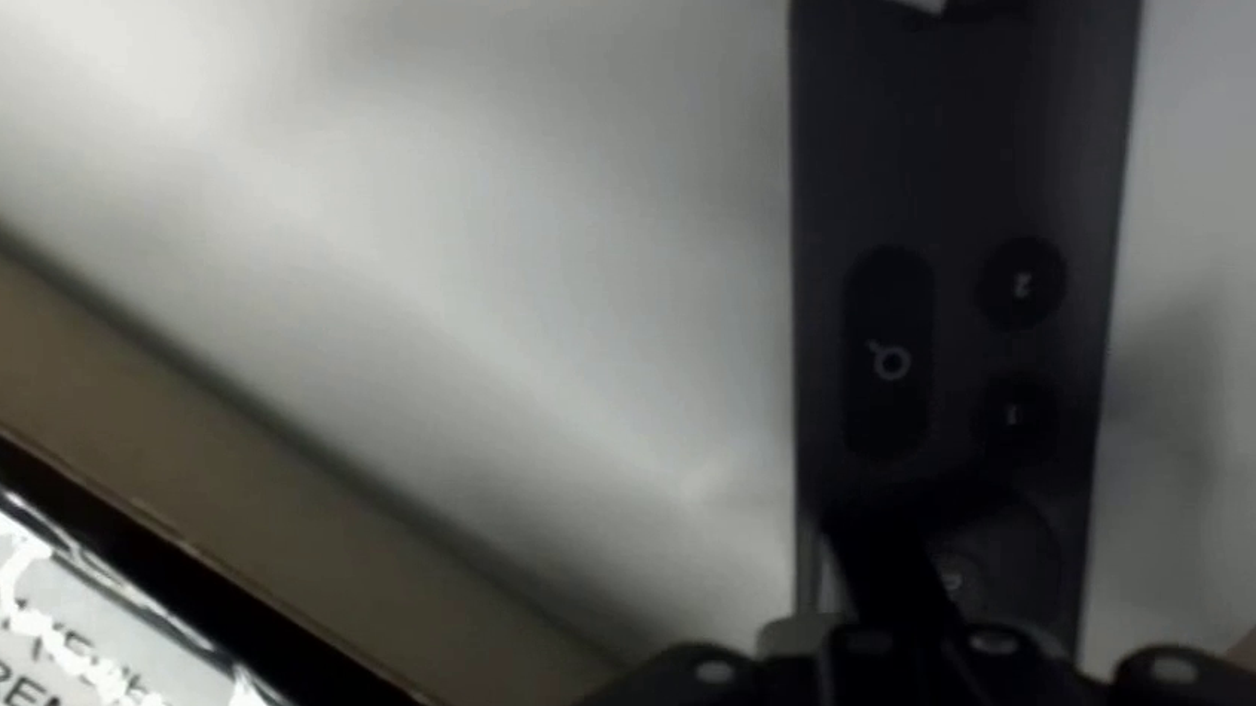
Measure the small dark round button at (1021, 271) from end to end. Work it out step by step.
Physical size ≈ 1.3 cm
Edge pixels: (1021, 238), (1021, 329)
Size in the image = 329 - 238 = 91 px
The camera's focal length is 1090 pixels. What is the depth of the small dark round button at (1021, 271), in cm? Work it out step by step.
Depth = focal length · physical size / size in the image = 1090 · 1.3 / 91 = 15.6 cm
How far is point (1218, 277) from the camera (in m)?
0.162
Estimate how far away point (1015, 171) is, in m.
0.148
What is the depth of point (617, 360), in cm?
16.5
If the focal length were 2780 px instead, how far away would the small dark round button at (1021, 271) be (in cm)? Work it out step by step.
Depth = focal length · physical size / size in the image = 2780 · 1.3 / 91 = 39.7 cm
